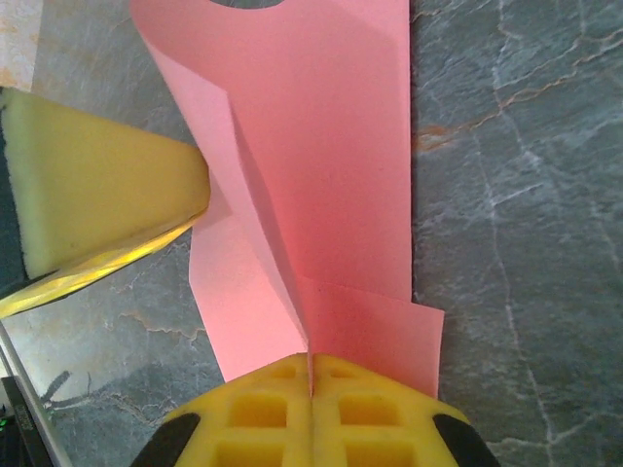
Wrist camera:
If you measured from the camera, would the point at <290, 99> or the point at <20, 413> be closer?

The point at <290, 99>

Estimate how far from the lens the point at <302, 162> is.

11.1 cm

What distance separates the point at <207, 313> from the camera?

14.1 cm

For this image, is the point at <19, 82> less than 100 cm away from the camera?

Yes

closer to camera: the point at <96, 42> or the point at <529, 432>?

The point at <529, 432>

